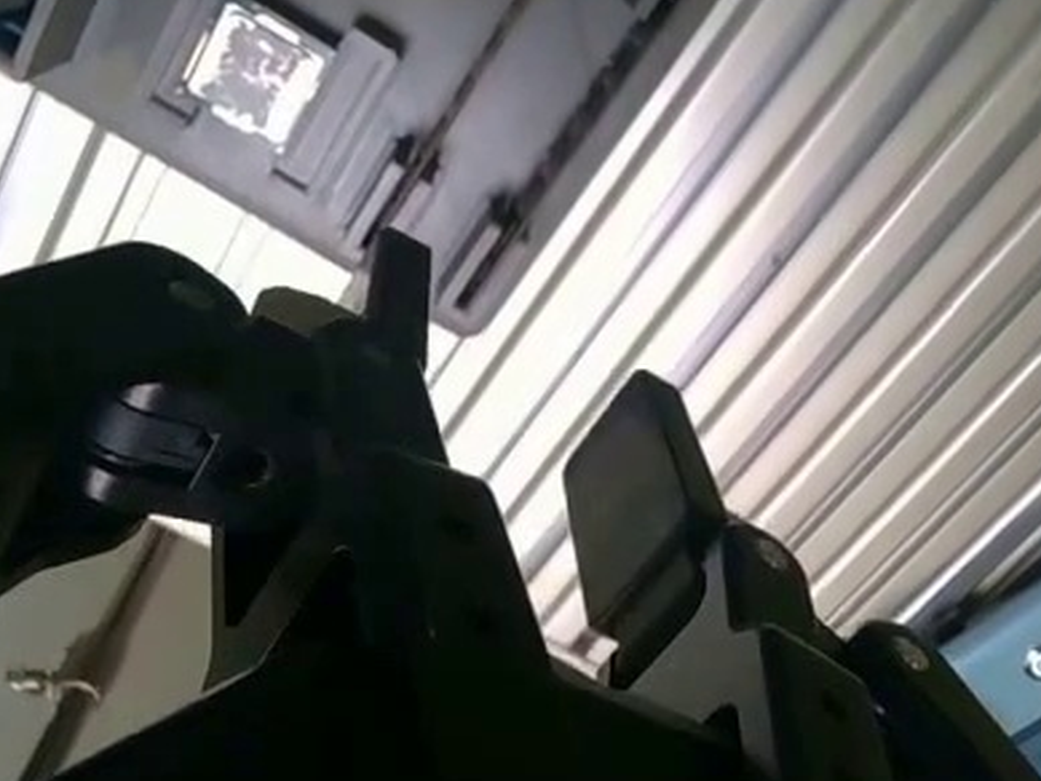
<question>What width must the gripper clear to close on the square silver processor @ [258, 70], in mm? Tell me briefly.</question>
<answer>The square silver processor @ [258, 70] is roughly 35 mm across.</answer>
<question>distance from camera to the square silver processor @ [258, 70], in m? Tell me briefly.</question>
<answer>The camera is separated from the square silver processor @ [258, 70] by 0.320 m.</answer>
